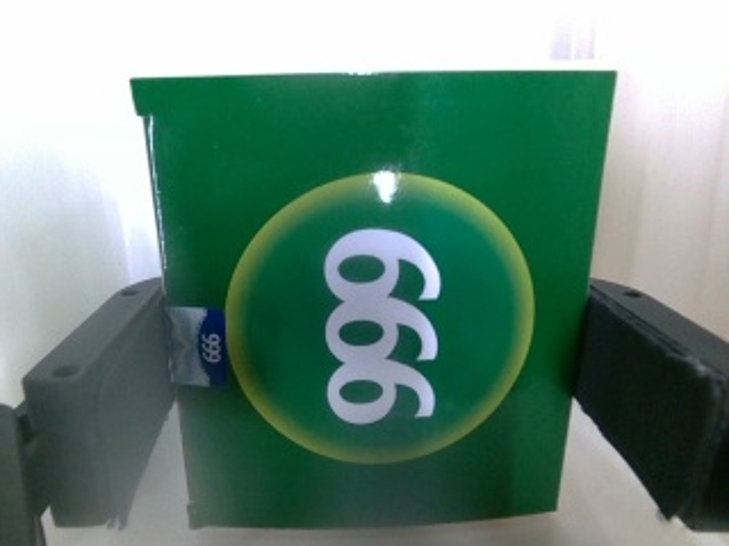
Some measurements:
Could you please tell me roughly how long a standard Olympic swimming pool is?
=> A standard Olympic swimming pool is 50 metres long.
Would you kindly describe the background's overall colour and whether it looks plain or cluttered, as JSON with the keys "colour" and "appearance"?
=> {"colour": "whitish", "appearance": "plain"}
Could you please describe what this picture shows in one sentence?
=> A green box with a yellow-edged circle and white digits turned on their side is between the two dark jaws of a gripper, against a pale background.
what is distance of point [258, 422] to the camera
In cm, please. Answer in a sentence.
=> The depth is 8.8 cm.
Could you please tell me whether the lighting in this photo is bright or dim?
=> The lighting is bright, with the background looking washed out.
